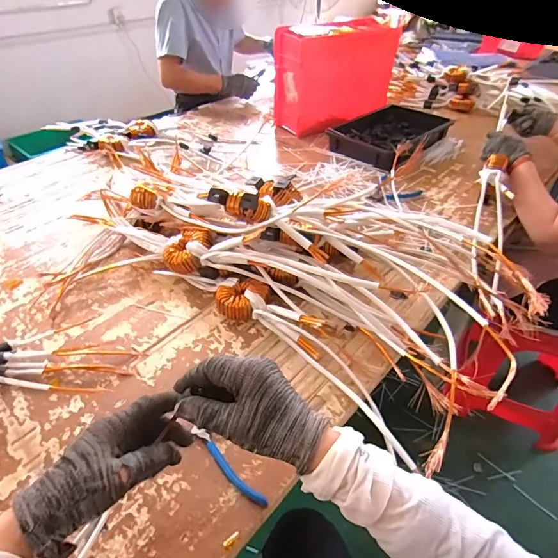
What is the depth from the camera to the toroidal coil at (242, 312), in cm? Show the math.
Edges: (220, 285), (319, 330)
Physical size parallel to the image plane ≈ 18.5 cm
Size in the image = √((319 − 220)² + (330 − 285)²) = 109 px
Focal length ≈ 380 px
Distance from the camera = focal length × physical size / size in the image = 380 × 18.5 / 109 = 64.5 cm
